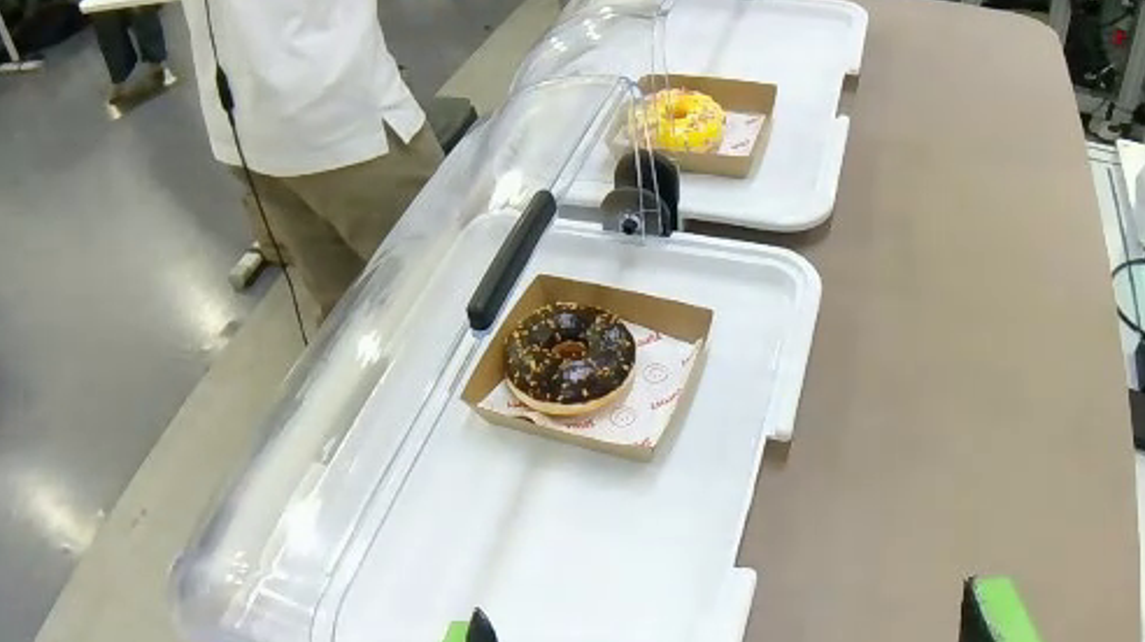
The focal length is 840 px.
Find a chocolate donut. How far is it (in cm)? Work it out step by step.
Location: (571, 354)
Edge pixels: (506, 358), (634, 358)
Apparent span = 634 - 506 = 128 px
Real span: about 8.8 cm
Depth = focal length * real span / apparent span = 840 * 8.8 / 128 = 57.8 cm
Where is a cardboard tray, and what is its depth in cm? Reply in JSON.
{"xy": [690, 324], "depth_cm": 60.8}
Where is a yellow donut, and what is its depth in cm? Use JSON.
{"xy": [685, 117], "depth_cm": 77.9}
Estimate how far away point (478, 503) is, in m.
0.530
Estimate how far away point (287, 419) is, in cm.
38.8
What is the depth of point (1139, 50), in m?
2.194
